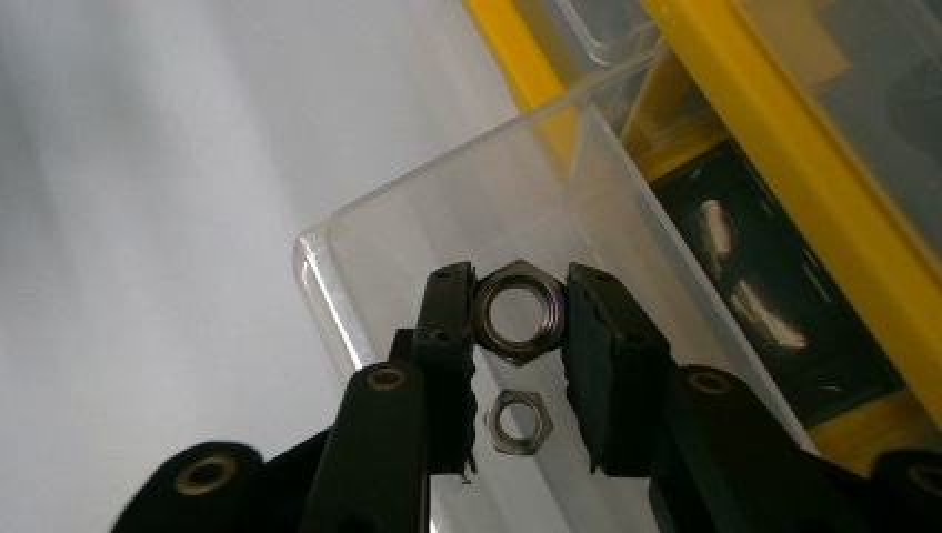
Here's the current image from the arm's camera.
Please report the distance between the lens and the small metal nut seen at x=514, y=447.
Approximately 15.7 centimeters.
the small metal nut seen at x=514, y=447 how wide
Approximately 2.2 centimeters.
